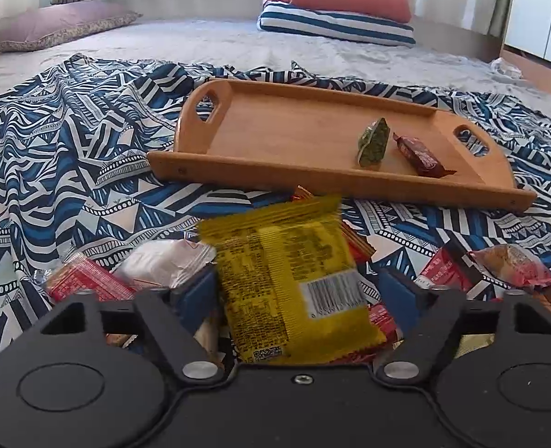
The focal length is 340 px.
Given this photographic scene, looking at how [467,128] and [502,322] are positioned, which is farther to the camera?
[467,128]

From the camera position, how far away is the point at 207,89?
15.58 inches

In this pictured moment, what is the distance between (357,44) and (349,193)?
3.593 ft

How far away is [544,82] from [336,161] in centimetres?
139.9

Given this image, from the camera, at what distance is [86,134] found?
0.996ft

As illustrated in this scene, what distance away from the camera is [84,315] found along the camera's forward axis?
0.08 meters

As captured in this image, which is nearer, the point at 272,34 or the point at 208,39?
the point at 208,39

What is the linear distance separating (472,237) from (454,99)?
422mm

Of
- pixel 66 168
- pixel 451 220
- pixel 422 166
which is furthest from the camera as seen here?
pixel 422 166

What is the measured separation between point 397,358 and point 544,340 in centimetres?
3.7

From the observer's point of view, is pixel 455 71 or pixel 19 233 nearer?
pixel 19 233

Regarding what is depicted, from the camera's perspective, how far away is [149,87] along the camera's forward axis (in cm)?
43.8

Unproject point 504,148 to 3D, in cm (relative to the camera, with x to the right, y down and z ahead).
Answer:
(33.3, -10.4, 41.1)

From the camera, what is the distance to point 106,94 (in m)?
0.46

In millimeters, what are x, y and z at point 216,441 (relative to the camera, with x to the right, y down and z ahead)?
(-10, 35, 46)

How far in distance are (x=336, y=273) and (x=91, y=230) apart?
0.531 feet

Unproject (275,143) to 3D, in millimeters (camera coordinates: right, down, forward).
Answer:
(-1, -84, 354)

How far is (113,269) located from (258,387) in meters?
0.17

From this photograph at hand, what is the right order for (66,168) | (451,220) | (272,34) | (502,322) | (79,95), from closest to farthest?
(502,322)
(66,168)
(451,220)
(79,95)
(272,34)

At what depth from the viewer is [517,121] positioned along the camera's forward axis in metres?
0.59

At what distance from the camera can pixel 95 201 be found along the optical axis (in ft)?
0.82

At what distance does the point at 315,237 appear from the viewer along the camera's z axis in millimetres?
165

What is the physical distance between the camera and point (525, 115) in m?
0.63
